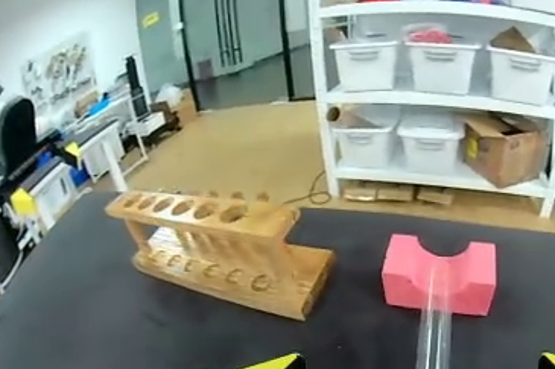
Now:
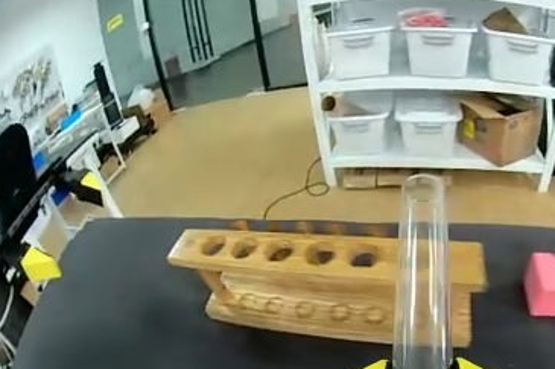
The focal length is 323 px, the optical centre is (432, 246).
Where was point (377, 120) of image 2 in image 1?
[381, 134]
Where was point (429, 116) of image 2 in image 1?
[431, 132]
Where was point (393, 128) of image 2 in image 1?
[395, 142]
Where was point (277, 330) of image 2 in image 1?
[174, 282]
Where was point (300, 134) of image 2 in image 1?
[313, 144]
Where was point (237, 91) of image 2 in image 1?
[263, 99]
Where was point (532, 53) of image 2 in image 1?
[535, 72]
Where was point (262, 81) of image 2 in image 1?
[287, 91]
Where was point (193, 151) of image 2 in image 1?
[212, 150]
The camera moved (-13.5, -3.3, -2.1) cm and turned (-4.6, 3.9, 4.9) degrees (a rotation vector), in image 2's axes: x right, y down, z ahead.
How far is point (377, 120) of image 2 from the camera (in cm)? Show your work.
In image 1: (381, 134)
Lens distortion: too large to triangulate
Depth by eye ≈ 139.0 cm
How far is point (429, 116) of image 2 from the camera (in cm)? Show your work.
In image 1: (431, 132)
Lens distortion: too large to triangulate
Depth by eye ≈ 137.2 cm
